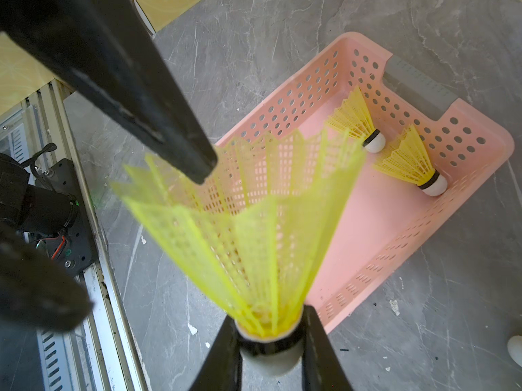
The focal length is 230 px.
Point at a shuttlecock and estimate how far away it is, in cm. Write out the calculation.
Pixel: (350, 119)
Edges: (341, 104), (385, 143)
Apparent span = sqrt((385 - 341)^2 + (143 - 104)^2) = 59 px
True span ≈ 7.8 cm
Depth = focal length * true span / apparent span = 230 * 7.8 / 59 = 30.4 cm
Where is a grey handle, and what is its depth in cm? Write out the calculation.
Pixel: (414, 86)
Edges: (386, 67), (447, 109)
Apparent span = sqrt((447 - 386)^2 + (109 - 67)^2) = 74 px
True span ≈ 7.8 cm
Depth = focal length * true span / apparent span = 230 * 7.8 / 74 = 24.2 cm
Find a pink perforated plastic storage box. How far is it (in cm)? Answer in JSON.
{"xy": [391, 218], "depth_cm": 28.6}
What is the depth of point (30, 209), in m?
0.304
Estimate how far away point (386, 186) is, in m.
0.298
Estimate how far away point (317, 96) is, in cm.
32.8
